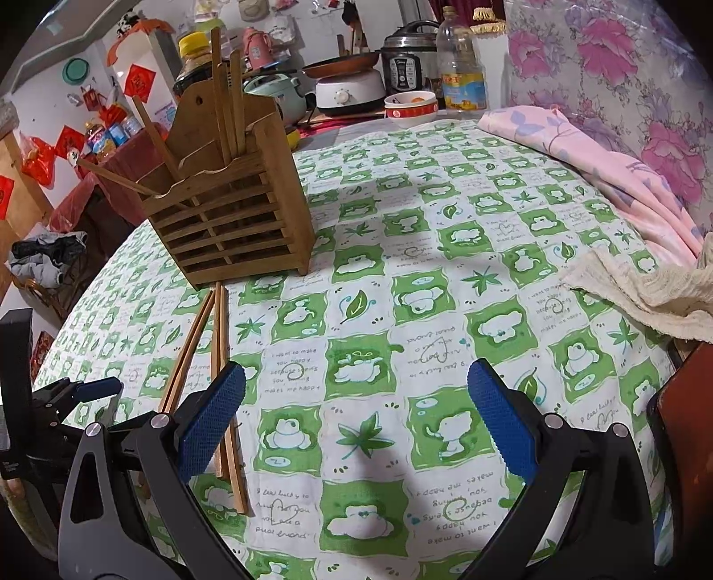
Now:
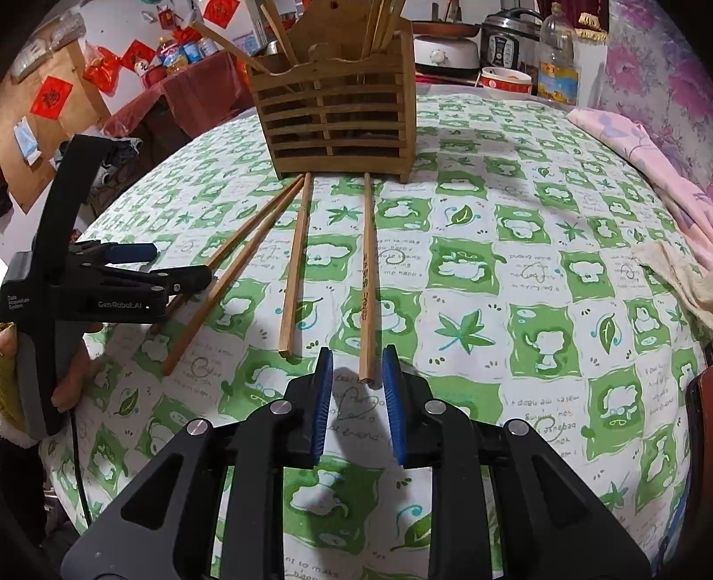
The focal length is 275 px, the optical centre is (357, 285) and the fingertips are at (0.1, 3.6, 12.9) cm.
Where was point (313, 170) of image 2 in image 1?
[222, 278]
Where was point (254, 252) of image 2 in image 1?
[184, 382]
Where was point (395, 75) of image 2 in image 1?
[259, 175]
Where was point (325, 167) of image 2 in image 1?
[231, 274]
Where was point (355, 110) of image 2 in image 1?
[236, 219]
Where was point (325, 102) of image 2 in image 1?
[208, 217]
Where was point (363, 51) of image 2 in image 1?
[225, 157]
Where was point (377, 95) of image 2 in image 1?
[251, 199]
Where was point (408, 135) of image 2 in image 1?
[293, 228]
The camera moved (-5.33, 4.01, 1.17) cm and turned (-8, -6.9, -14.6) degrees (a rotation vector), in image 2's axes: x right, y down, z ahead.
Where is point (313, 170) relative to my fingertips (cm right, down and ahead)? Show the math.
Match in image 1: (222, 278)
Lens distortion: too large to triangulate
Depth by eye ≈ 25.2 cm
Right of the camera ≈ -4.3 cm
Down from the camera ≈ -11.4 cm
Offset = (right, down, depth) − fingertips = (-4.3, -11.4, 25.2) − (0.1, 3.6, 12.9) = (-4.4, -15.0, 12.3) cm
Would the fingertips close on that exact spot? no
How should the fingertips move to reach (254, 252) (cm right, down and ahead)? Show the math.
Match in image 1: (184, 382)
Lens distortion: too large to triangulate
Depth by eye ≈ 19.6 cm
Right of the camera ≈ -7.8 cm
Down from the camera ≈ -2.5 cm
Offset = (right, down, depth) − fingertips = (-7.8, -2.5, 19.6) − (0.1, 3.6, 12.9) = (-7.9, -6.1, 6.7) cm
Would the fingertips close on that exact spot? no
